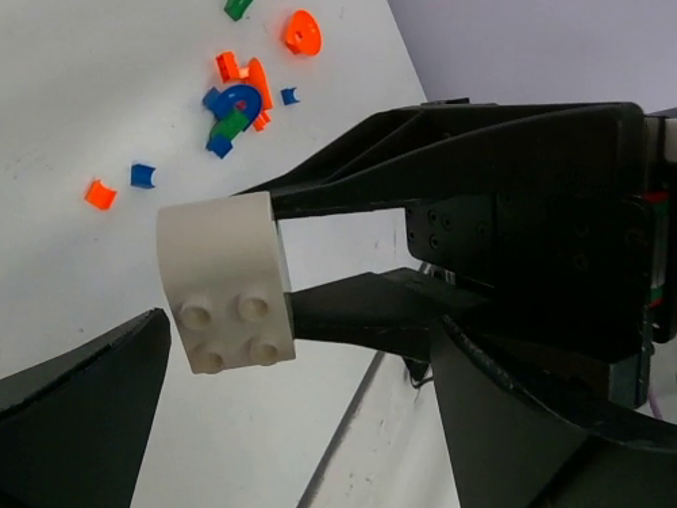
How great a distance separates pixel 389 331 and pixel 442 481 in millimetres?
670

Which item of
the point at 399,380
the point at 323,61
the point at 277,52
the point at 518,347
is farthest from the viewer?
the point at 399,380

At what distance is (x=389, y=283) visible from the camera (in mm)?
198

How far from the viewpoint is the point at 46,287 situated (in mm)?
338

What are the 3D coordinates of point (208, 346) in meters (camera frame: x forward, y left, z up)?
(0.149, 0.037, -0.026)

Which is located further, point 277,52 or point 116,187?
point 277,52

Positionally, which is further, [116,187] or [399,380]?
[399,380]

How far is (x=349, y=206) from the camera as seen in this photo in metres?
0.158

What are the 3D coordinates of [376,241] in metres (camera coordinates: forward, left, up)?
(0.657, -0.046, 0.016)

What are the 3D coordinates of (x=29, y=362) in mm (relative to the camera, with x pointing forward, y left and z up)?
(325, 196, -69)

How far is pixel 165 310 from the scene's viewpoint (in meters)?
0.408

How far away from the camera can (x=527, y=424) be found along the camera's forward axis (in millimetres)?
82

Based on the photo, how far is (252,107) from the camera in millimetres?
466

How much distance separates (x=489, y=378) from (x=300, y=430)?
0.453 m

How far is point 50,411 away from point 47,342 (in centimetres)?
29.1

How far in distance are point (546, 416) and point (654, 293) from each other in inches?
3.09

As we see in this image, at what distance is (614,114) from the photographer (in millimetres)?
120

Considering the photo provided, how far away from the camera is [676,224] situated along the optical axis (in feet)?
0.447

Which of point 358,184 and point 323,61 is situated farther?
point 323,61

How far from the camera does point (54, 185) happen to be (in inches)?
13.66

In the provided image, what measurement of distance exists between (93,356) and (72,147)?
0.998 ft

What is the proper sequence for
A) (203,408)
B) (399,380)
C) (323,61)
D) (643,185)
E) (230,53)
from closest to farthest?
1. (643,185)
2. (203,408)
3. (230,53)
4. (323,61)
5. (399,380)

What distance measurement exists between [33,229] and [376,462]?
1.488 ft
